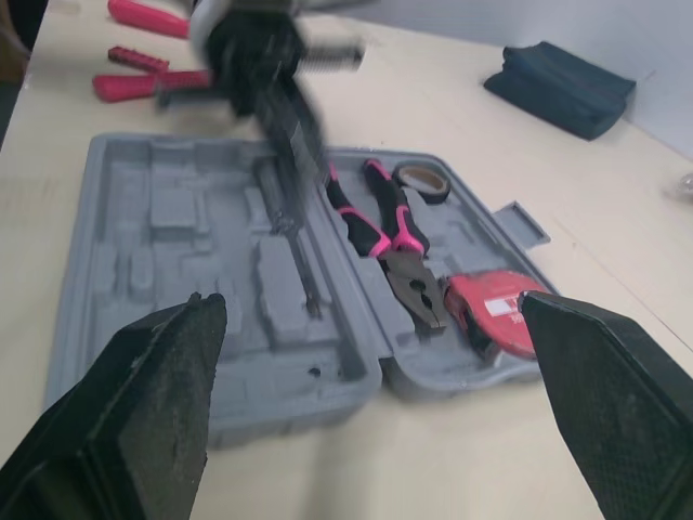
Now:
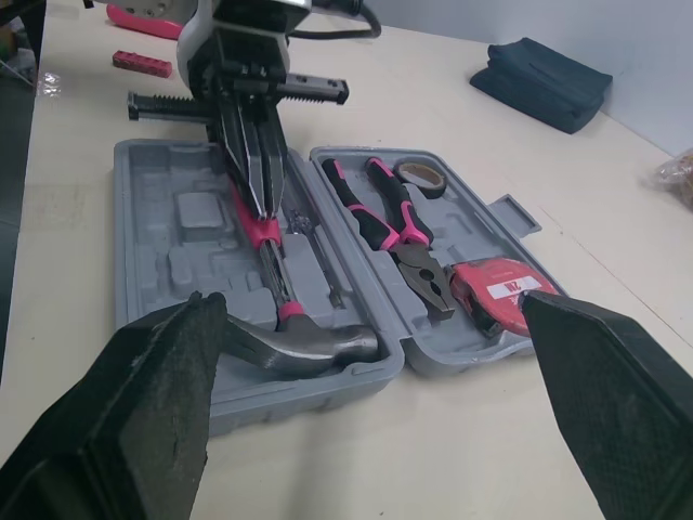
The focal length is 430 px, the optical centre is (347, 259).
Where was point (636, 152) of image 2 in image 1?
[659, 161]
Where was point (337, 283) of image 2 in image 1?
[315, 292]
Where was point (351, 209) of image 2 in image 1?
[340, 212]
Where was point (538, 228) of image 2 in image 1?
[547, 239]
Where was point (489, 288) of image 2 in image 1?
[488, 303]
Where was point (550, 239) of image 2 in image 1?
[561, 252]
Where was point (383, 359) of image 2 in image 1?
[358, 379]
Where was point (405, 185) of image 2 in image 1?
[403, 189]
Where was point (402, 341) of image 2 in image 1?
[382, 360]
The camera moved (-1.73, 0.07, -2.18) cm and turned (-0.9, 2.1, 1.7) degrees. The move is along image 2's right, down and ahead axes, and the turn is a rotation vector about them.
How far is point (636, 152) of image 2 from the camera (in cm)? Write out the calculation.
Same point in image 1: (659, 161)
Lens distortion: small
Corrected for the turn = (659, 161) rotated by (0.9, -2.1, -1.7) degrees = (634, 148)
Disparity in y = 148 − 152 = -4 px, too small to triangulate
Estimated depth ≈ 62.5 cm
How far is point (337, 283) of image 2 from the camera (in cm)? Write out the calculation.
Same point in image 1: (315, 292)
Lens distortion: small
Corrected for the turn = (315, 292) rotated by (0.9, -2.1, -1.7) degrees = (300, 286)
Disparity in x = 300 − 337 = -37 px
Pixels from centre = 300 − 347 = -47 px
Depth = (focal length × move right − pixels from centre × move ahead) ÷ disparity = (430 × (-1.73) − (-47) × (-2.18)) ÷ (-37) = (-743.9 − 102.46) ÷ (-37) = -846.36 ÷ (-37) = 22.9 cm
